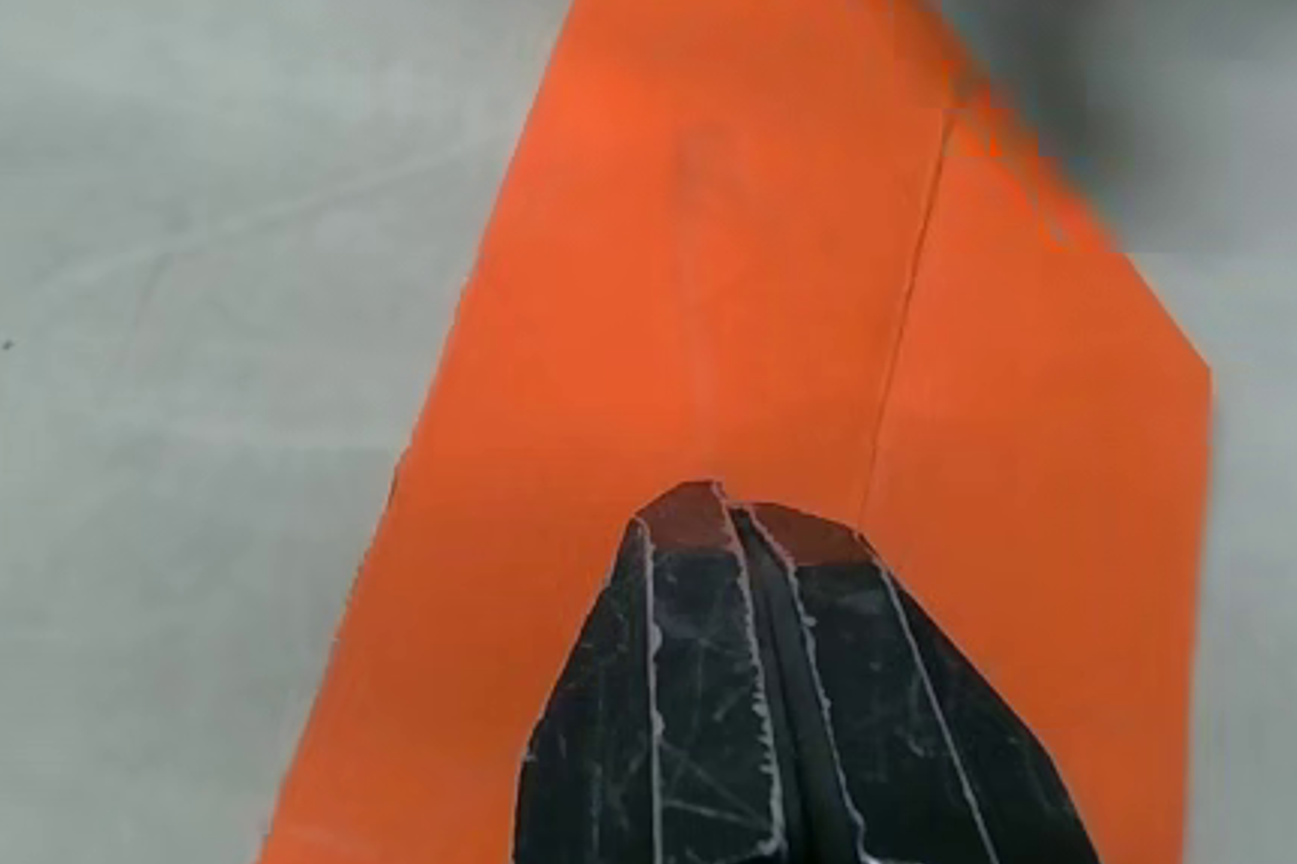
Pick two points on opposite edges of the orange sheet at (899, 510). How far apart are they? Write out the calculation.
True size ≈ 6.9 cm
Edge pixels: (446, 348), (1194, 616)
Apparent size = sqrt((1194 - 446)^2 + (616 - 348)^2) = 795 px
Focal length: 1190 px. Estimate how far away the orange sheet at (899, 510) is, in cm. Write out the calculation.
Depth = focal length * true size / apparent size = 1190 * 6.9 / 795 = 10.3 cm
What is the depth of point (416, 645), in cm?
9.2
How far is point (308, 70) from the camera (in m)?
0.11
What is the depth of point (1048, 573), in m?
0.10
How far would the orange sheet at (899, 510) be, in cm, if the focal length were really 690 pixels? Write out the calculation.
Depth = focal length * true size / apparent size = 690 * 6.9 / 795 = 6.0 cm
